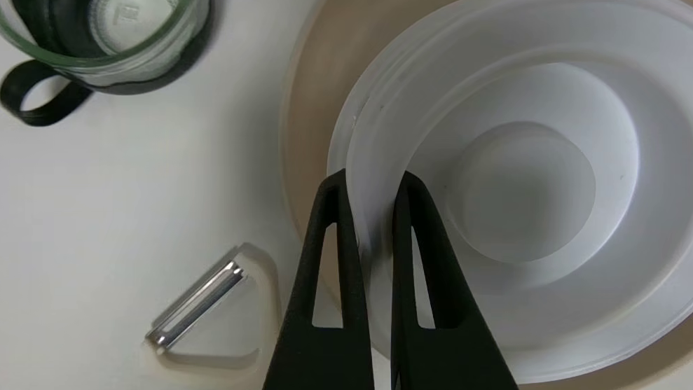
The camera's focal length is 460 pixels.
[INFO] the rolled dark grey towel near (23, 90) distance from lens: Not in the image
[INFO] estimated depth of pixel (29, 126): 20.4 centimetres
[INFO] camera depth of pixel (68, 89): 20.2 centimetres
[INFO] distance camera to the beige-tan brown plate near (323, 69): 21.2 centimetres
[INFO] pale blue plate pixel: No pale blue plate visible
